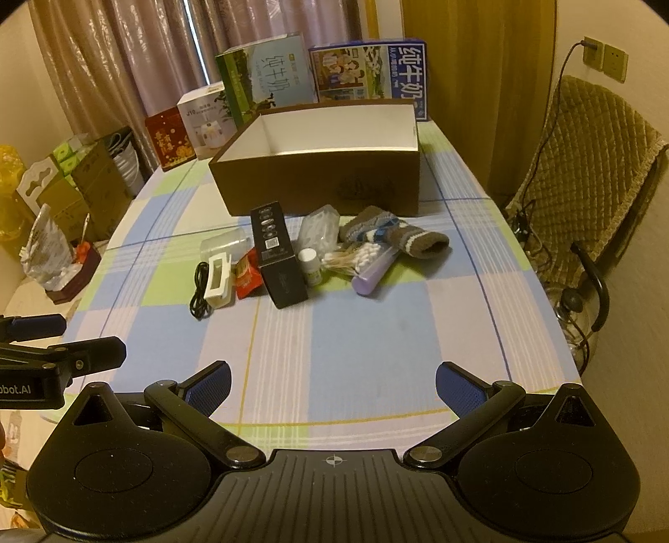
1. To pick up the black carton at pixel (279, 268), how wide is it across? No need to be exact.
About 4 cm.
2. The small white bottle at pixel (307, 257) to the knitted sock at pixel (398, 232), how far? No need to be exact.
About 12 cm.
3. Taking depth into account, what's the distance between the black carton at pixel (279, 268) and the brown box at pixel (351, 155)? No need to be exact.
About 20 cm.
